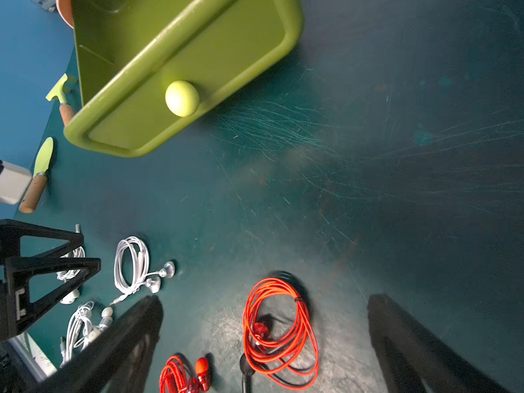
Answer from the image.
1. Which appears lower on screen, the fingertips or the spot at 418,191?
The fingertips
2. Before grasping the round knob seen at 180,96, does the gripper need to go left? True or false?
True
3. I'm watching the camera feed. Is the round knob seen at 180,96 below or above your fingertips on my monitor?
Above
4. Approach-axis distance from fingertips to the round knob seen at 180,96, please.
0.107 m
